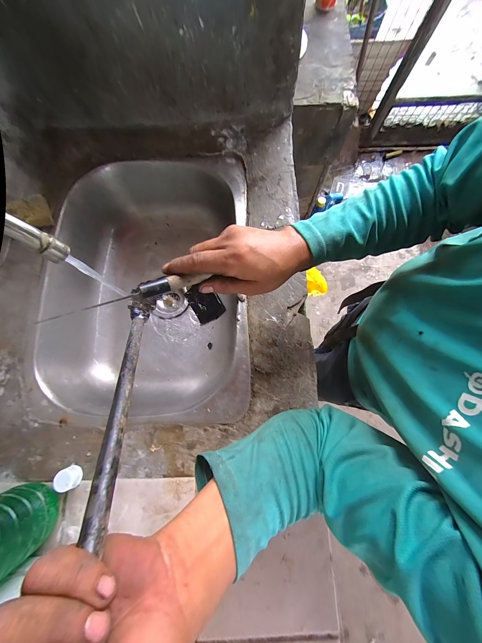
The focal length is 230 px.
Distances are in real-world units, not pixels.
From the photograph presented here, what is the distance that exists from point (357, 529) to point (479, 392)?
0.505ft

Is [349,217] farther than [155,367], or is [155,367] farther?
[155,367]

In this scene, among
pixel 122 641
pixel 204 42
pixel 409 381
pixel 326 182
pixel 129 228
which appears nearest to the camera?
pixel 122 641

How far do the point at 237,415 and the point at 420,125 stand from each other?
2363mm

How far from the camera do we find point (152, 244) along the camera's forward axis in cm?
63.2

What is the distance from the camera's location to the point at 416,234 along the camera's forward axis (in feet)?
0.998

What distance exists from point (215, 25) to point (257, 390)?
595 mm

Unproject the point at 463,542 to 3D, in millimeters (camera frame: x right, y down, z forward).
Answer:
(142, 141, 145)

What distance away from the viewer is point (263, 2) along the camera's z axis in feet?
1.169

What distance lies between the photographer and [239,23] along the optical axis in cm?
35.9

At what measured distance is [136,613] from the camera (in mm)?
128

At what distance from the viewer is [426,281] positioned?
27.0cm

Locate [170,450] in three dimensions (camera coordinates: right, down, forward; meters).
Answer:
(-0.114, 0.208, 0.366)

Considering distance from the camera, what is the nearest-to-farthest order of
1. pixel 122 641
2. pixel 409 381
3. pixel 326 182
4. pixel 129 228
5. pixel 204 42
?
pixel 122 641 < pixel 409 381 < pixel 204 42 < pixel 129 228 < pixel 326 182

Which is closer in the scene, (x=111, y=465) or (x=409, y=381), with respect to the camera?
(x=111, y=465)

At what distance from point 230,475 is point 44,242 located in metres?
0.284

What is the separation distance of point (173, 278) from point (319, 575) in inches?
17.92

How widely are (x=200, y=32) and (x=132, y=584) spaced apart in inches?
26.60

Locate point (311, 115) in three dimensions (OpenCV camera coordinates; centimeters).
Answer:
(20.4, -59.9, 66.0)

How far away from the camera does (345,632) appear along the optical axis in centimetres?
99.4

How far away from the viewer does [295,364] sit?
39.6cm

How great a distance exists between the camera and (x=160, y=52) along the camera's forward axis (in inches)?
15.57

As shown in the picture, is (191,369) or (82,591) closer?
(82,591)
